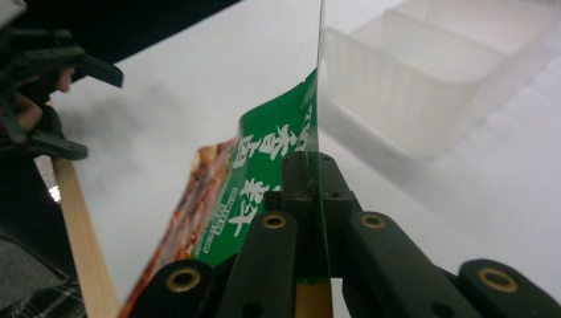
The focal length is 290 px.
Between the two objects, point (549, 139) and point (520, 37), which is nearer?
point (549, 139)

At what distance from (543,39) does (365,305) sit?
9.12 inches

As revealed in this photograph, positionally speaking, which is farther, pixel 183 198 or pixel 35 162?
pixel 35 162

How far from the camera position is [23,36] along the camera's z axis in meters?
0.264

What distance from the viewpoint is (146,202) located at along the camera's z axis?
0.900ft

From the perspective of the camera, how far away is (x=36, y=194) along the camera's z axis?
0.373 metres

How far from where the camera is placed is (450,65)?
0.877ft

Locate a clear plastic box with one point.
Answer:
[429, 80]

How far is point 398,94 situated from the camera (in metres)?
0.210

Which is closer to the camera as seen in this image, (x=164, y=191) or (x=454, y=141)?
(x=454, y=141)

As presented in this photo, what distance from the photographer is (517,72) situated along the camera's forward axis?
0.214 m

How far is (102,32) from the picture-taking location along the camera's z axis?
864 mm

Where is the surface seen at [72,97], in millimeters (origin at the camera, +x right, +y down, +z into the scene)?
(-287, -86, 394)

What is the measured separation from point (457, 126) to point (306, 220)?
0.588ft

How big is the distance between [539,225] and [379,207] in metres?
0.108

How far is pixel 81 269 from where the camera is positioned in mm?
246

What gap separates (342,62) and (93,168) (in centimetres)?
28.0

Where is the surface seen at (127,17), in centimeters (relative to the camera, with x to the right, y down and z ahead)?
(-47.0, -43.9, 88.3)
